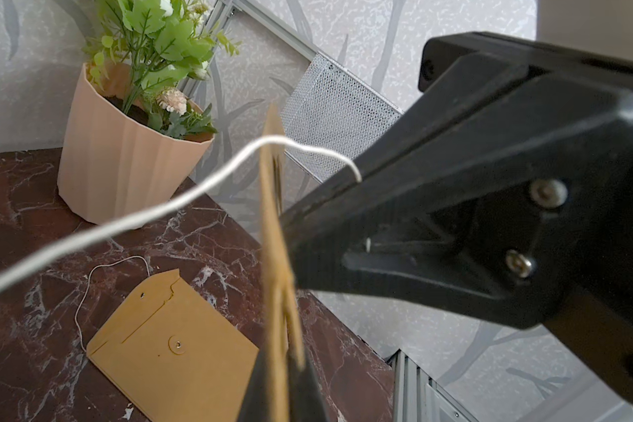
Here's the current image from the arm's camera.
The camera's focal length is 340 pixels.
[request] Hand placement for shoving the potted plant away from the gripper: left or right side of it, from the camera's view?
[reply] right
[request] Suppose two grippers wait at opposite side edges of the image. Which one, right or left, has the shorter reach to the potted plant?
[reply] left
[request] Relative to the flower pot @ 124,167, is steering to the left a move toward or away from it?
[reply] toward
